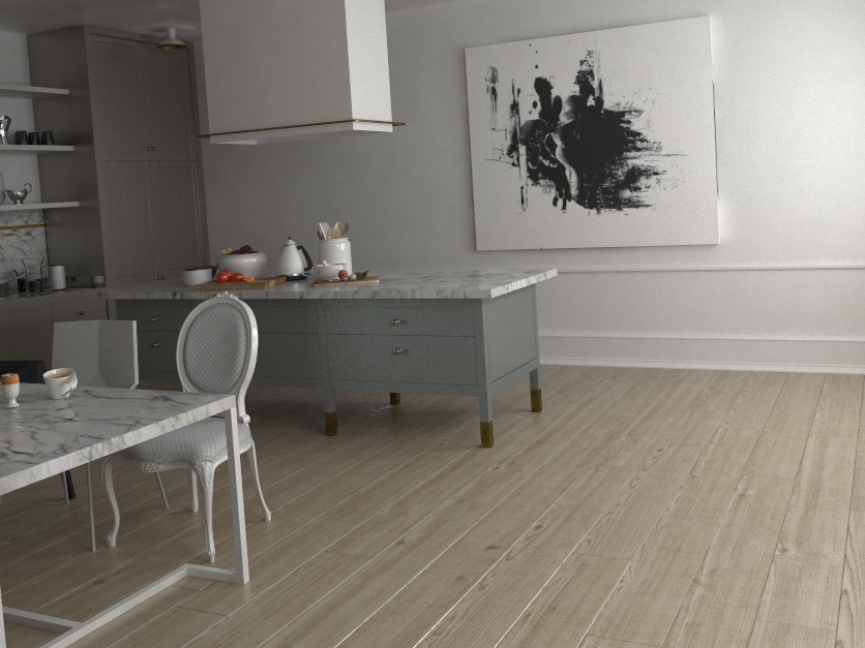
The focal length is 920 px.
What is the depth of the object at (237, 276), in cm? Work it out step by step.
Edges: (216, 278), (253, 277)
Actual span ≈ 19.1 cm
Apparent span = √((253 - 216)² + (278 - 277)²) = 37 px
Distance = focal length × actual span / apparent span = 920 × 19.1 / 37 = 474.9 cm
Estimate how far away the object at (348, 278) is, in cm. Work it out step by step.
Edges: (321, 280), (368, 278)
Actual span ≈ 23.3 cm
Apparent span = √((368 - 321)² + (280 - 278)²) = 47 px
Distance = focal length × actual span / apparent span = 920 × 23.3 / 47 = 456.1 cm
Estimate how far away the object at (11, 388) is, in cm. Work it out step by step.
Edges: (9, 373), (13, 407)
Actual span ≈ 10.5 cm
Apparent span = √((13 - 9)² + (407 - 373)²) = 34 px
Distance = focal length × actual span / apparent span = 920 × 10.5 / 34 = 284.1 cm
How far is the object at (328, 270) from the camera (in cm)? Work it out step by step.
Edges: (312, 270), (347, 271)
Actual span ≈ 18.1 cm
Apparent span = √((347 - 312)² + (271 - 270)²) = 35 px
Distance = focal length × actual span / apparent span = 920 × 18.1 / 35 = 475.8 cm
